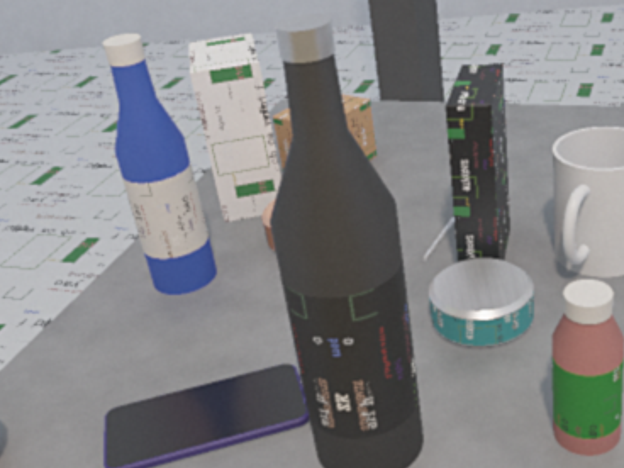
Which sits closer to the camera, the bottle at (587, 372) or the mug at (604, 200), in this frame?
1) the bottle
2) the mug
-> 1
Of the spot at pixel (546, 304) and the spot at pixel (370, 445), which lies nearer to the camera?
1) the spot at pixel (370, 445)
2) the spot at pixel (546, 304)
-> 1
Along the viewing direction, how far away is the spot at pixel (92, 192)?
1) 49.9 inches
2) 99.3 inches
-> 2
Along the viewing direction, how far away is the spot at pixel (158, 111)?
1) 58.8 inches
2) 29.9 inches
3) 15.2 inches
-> 2
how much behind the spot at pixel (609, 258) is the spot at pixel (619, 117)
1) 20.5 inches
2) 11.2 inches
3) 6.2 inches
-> 2
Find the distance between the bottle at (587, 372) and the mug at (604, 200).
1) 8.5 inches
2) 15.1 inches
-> 1
